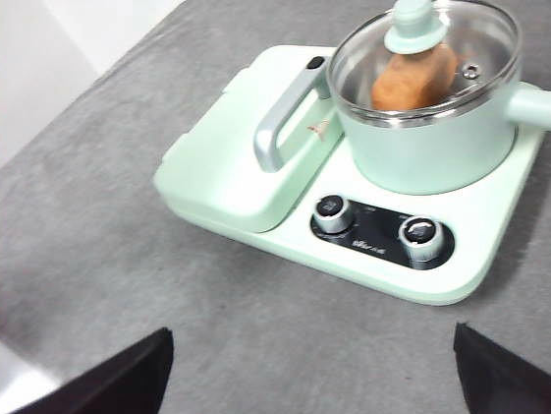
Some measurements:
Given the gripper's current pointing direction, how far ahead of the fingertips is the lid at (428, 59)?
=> The lid at (428, 59): 287 mm.
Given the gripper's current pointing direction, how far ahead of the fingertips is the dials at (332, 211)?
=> The dials at (332, 211): 270 mm.
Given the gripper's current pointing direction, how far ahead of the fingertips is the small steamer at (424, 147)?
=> The small steamer at (424, 147): 248 mm.
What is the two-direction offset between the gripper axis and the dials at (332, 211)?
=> The sideways and vertical offset from the gripper's axis to the dials at (332, 211) is 17 mm to the right and 51 mm down.
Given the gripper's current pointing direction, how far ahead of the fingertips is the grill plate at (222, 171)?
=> The grill plate at (222, 171): 340 mm.
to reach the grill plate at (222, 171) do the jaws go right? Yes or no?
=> No.
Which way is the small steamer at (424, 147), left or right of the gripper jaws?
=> Right, judging by the image.
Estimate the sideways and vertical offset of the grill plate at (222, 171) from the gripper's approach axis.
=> Move 93 mm to the left and 31 mm down.
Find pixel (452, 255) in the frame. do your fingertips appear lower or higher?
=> The fingertips are lower in the frame.
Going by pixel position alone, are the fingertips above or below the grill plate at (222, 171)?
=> The fingertips appear below the grill plate at (222, 171) in the 2D image.
